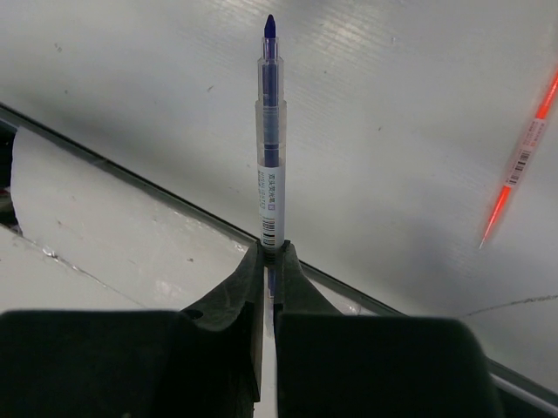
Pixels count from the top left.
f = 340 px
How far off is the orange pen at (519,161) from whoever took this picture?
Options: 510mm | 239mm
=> 239mm
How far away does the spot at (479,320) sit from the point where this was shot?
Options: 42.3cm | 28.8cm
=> 28.8cm
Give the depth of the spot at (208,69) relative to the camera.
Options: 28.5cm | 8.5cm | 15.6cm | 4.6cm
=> 28.5cm
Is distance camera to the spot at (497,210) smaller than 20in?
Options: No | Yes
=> Yes
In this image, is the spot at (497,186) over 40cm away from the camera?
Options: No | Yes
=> No
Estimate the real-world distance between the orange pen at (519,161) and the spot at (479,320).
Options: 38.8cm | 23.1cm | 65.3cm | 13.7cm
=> 13.7cm
